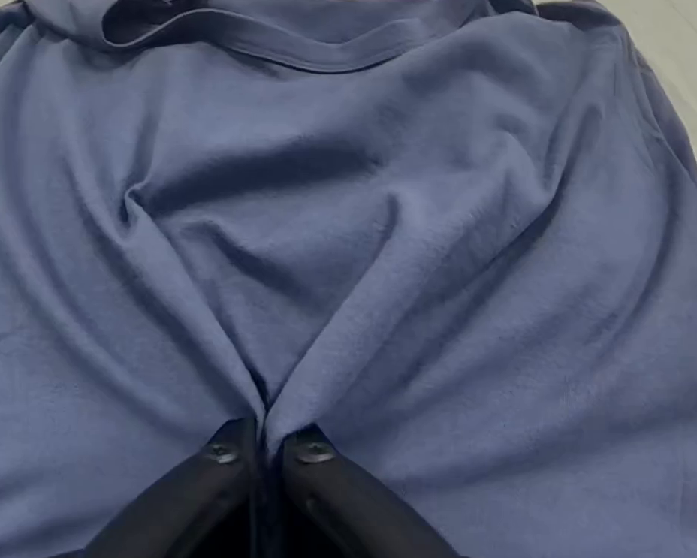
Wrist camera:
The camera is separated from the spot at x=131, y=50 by 20 cm.
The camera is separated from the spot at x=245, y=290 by 18 cm.
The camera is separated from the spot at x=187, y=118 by 18 cm.
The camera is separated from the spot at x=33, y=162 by 17 cm.
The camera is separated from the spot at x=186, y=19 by 20 cm.
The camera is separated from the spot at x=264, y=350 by 17 cm.
